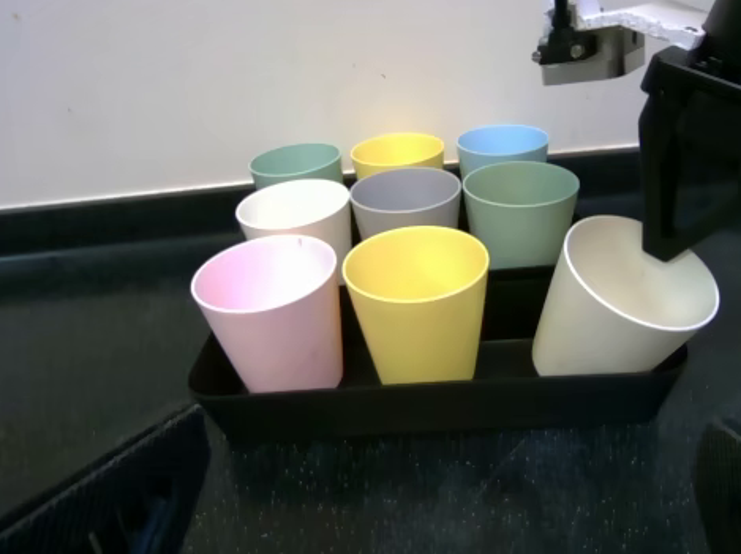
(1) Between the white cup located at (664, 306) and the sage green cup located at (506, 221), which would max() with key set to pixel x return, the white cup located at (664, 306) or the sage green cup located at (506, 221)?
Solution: the white cup
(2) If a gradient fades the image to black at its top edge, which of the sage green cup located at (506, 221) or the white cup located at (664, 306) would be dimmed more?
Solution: the sage green cup
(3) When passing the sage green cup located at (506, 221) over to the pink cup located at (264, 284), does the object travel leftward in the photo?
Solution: yes
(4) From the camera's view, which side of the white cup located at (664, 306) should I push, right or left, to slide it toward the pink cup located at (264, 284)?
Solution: right
